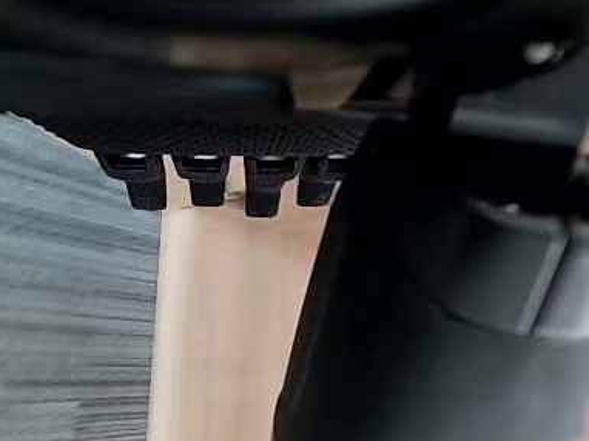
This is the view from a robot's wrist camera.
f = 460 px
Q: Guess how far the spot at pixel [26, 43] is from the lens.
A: The camera is 1.8 inches from the spot at pixel [26, 43].
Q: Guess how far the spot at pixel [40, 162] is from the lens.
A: The camera is 24.0 inches from the spot at pixel [40, 162].
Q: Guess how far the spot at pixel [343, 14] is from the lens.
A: The camera is 1.8 inches from the spot at pixel [343, 14].
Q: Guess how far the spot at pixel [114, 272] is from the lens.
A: The camera is 26.2 inches from the spot at pixel [114, 272].
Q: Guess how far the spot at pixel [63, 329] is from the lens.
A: The camera is 23.4 inches from the spot at pixel [63, 329].
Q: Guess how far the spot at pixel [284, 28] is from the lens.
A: The camera is 1.8 inches from the spot at pixel [284, 28].
